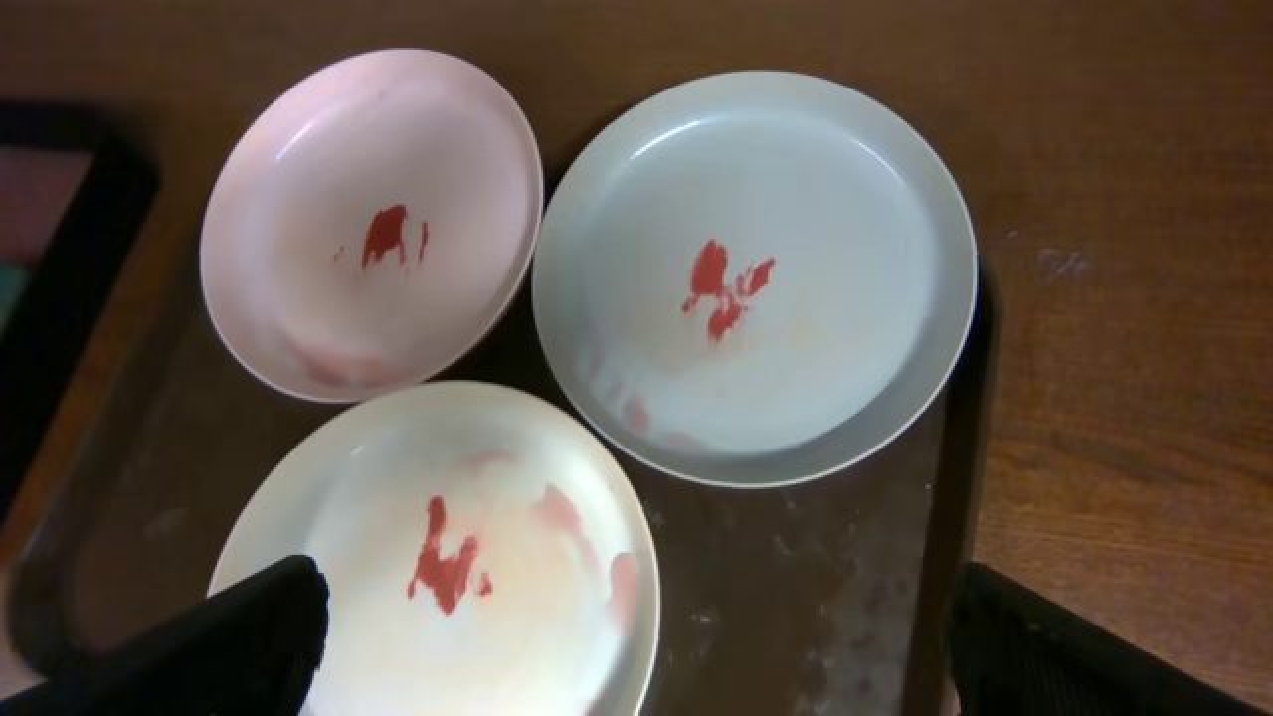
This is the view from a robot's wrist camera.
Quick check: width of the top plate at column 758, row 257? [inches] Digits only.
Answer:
7.3
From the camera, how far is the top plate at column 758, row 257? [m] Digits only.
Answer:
0.293
